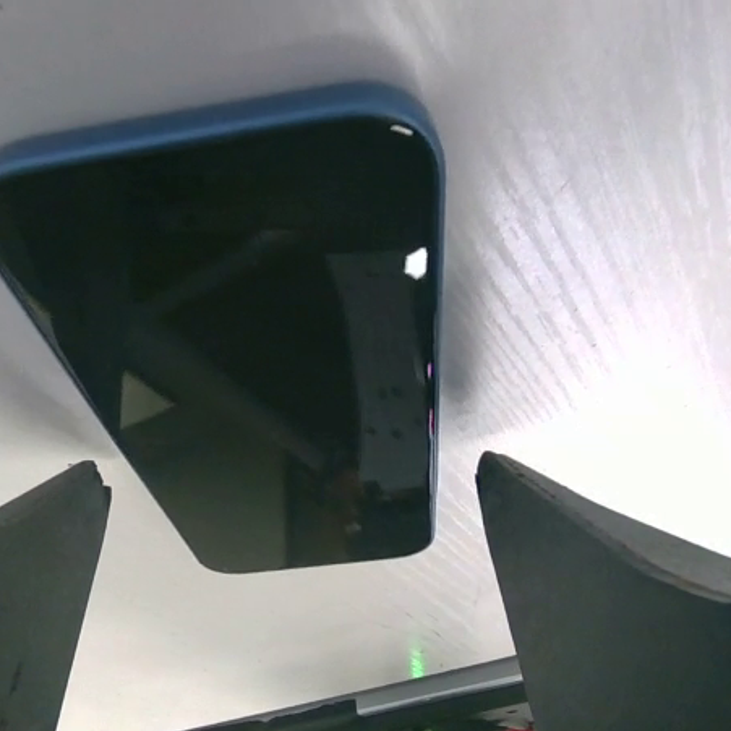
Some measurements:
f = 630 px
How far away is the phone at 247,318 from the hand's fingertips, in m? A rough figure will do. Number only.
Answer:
0.05
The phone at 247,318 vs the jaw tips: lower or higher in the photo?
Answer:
higher
